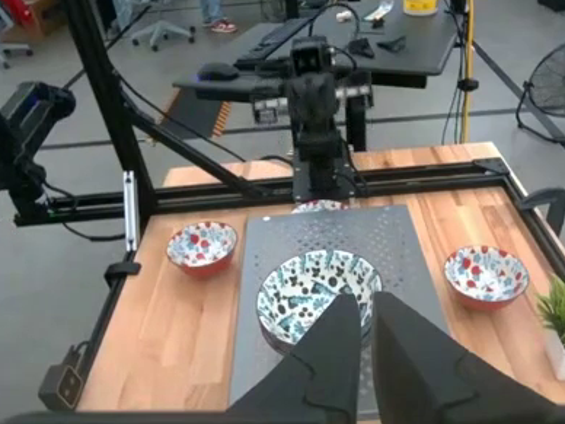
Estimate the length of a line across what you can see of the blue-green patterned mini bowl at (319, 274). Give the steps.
Physical size ≈ 12.1 cm
Edge pixels: (257, 311), (381, 281)
Size in the image = √((381 − 257)² + (311 − 281)²) = 128 px
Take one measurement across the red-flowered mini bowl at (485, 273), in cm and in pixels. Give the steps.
Physical size ≈ 11.5 cm
Edge pixels: (447, 278), (527, 278)
Size in the image = 527 − 447 = 80 px
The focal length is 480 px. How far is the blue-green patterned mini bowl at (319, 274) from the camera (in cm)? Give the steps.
Depth = focal length × physical size / size in the image = 480 × 12.1 / 128 = 45.4 cm
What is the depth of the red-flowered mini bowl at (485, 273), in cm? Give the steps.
Depth = focal length × physical size / size in the image = 480 × 11.5 / 80 = 69.0 cm
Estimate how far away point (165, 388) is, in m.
0.644
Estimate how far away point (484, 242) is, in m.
0.832
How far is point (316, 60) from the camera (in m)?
0.726
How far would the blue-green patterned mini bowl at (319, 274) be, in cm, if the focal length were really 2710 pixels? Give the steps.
Depth = focal length × physical size / size in the image = 2710 × 12.1 / 128 = 256.2 cm
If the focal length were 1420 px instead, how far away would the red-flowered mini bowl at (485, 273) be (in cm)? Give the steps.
Depth = focal length × physical size / size in the image = 1420 × 11.5 / 80 = 204.1 cm
